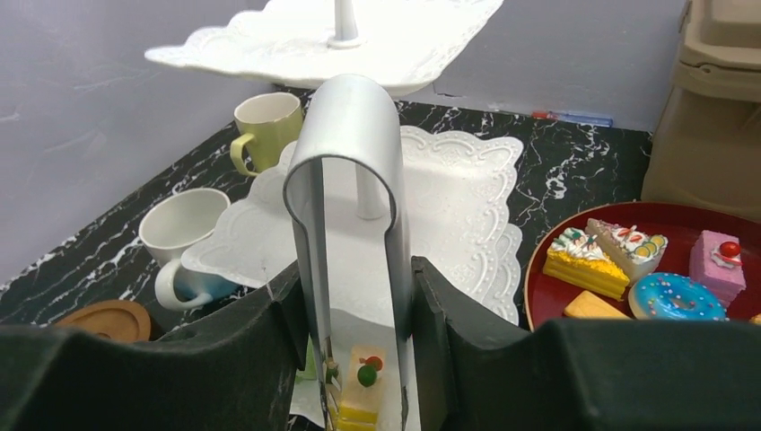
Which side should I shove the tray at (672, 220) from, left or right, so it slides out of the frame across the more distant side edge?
right
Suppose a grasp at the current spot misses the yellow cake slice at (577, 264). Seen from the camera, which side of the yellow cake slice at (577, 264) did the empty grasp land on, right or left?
left
